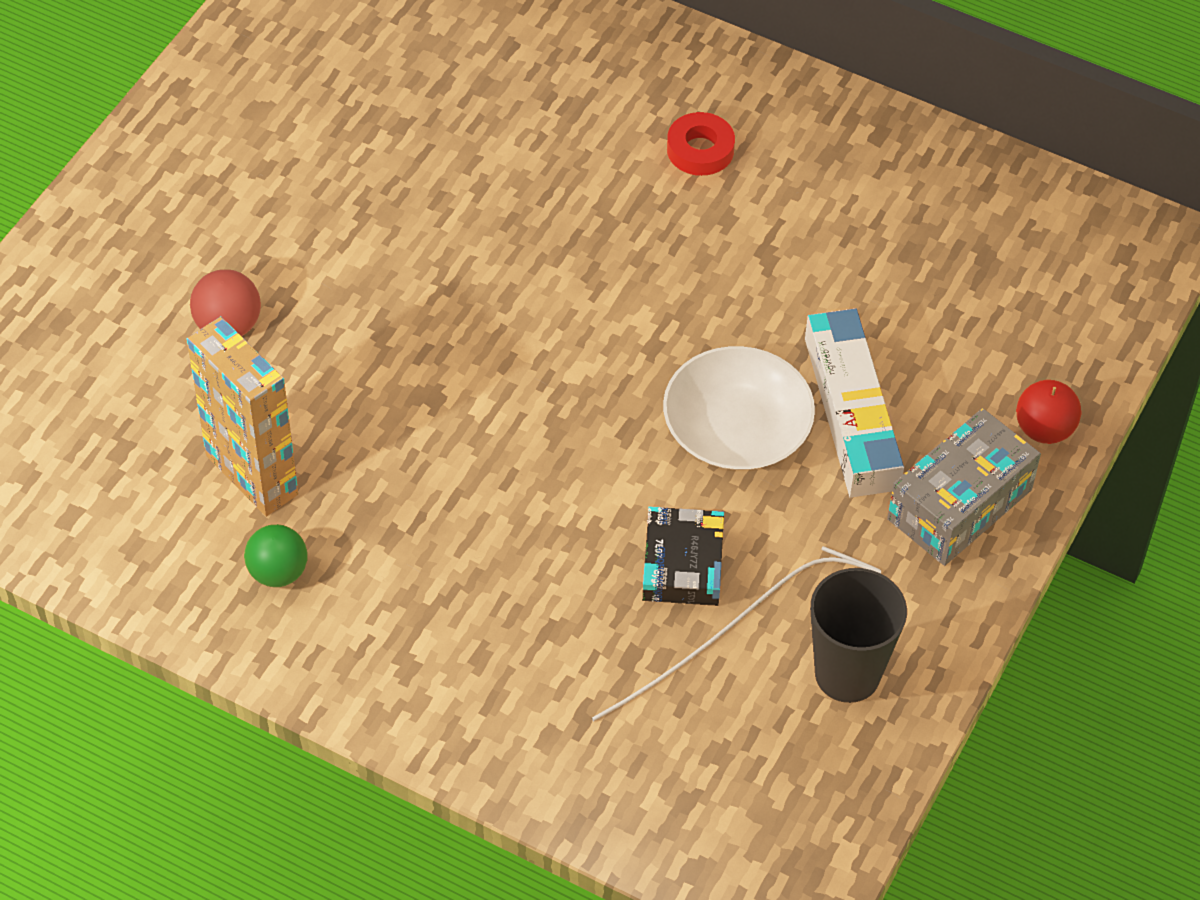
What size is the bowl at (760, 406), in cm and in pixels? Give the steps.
Real span: about 14.0 cm
Edge pixels: (664, 412), (813, 403)
Apparent span = sqrt((813 - 664)^2 + (412 - 403)^2) = 149 px
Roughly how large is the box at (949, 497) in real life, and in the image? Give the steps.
Real span: about 13.6 cm
Edge pixels: (907, 534), (1019, 437)
Apparent span = sqrt((1019 - 907)^2 + (534 - 437)^2) = 148 px
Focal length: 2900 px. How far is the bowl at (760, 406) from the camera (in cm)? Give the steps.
Distance from the camera = focal length * real span / apparent span = 2900 * 14.0 / 149 = 272.5 cm
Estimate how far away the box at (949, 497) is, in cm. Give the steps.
Distance from the camera = focal length * real span / apparent span = 2900 * 13.6 / 148 = 266.5 cm
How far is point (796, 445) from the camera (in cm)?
268.1
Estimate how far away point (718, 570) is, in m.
2.603
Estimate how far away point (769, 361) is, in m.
2.743
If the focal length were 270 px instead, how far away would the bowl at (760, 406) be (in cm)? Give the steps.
Distance from the camera = focal length * real span / apparent span = 270 * 14.0 / 149 = 25.4 cm
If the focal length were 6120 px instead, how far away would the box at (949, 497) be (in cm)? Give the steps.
Distance from the camera = focal length * real span / apparent span = 6120 * 13.6 / 148 = 562.4 cm
